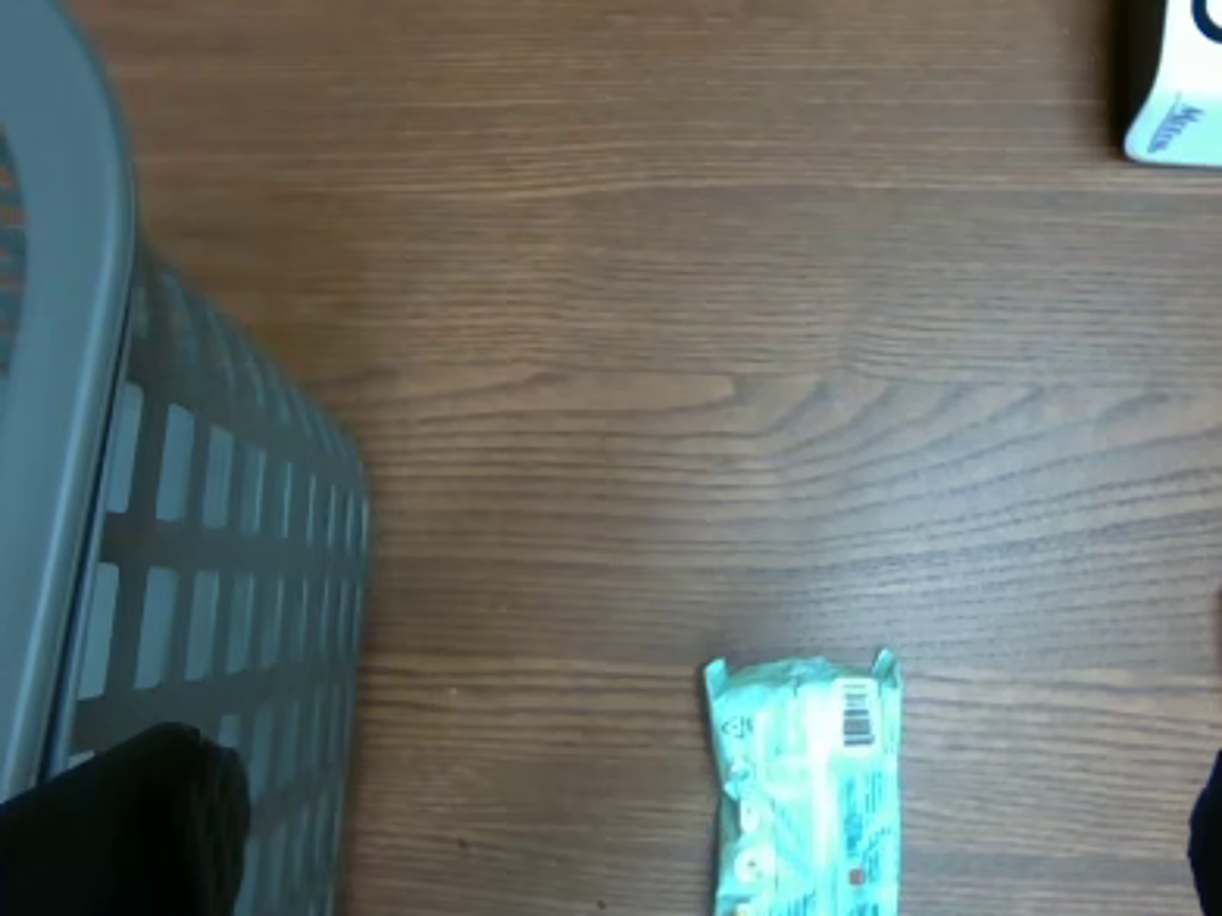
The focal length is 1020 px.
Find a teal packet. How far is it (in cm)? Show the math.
Pixel: (807, 711)
Opposite edges: (721, 828), (899, 819)
Span in pixels = √((899 - 721)² + (828 - 819)²) = 178 px
Actual span ≈ 6.8 cm
Depth = focal length × actual span / span in pixels = 1020 × 6.8 / 178 = 39.0 cm
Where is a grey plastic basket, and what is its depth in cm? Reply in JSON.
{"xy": [35, 492], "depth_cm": 15.2}
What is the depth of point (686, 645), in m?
0.42
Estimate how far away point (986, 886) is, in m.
0.40
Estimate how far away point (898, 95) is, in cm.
46.2
